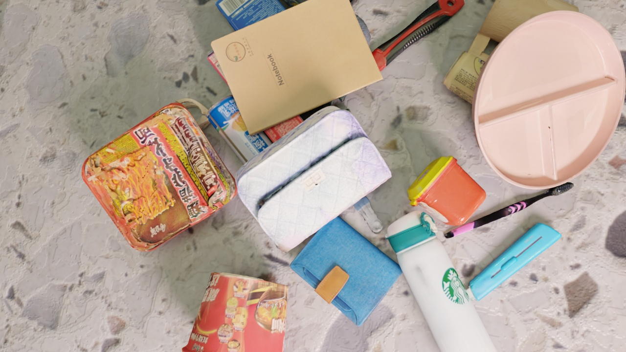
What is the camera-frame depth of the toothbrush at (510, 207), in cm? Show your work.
Edges: (445, 236), (573, 184)
Real size across the view ≈ 19.4 cm
Size in pixels = sqrt((573 - 445)^2 + (236 - 184)^2) = 138 px
Focal length ≈ 450 px
Distance from the camera = focal length * real size / size in pixels = 450 * 19.4 / 138 = 63.3 cm
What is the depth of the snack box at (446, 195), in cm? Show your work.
Edges: (422, 172), (472, 215)
Real size across the view ≈ 9.0 cm
Size in pixels = sqrt((472 - 422)^2 + (215 - 172)^2) = 66 px
Distance from the camera = focal length * real size / size in pixels = 450 * 9.0 / 66 = 61.4 cm
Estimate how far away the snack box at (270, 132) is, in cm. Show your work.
Edges: (213, 52), (282, 136)
Real size across the view ≈ 16.8 cm
Size in pixels = sqrt((282 - 213)^2 + (136 - 52)^2) = 109 px
Distance from the camera = focal length * real size / size in pixels = 450 * 16.8 / 109 = 69.4 cm
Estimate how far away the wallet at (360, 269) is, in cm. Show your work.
Edges: (310, 239), (382, 299)
Real size across the view ≈ 13.4 cm
Size in pixels = sqrt((382 - 310)^2 + (299 - 239)^2) = 94 px
Distance from the camera = focal length * real size / size in pixels = 450 * 13.4 / 94 = 64.1 cm
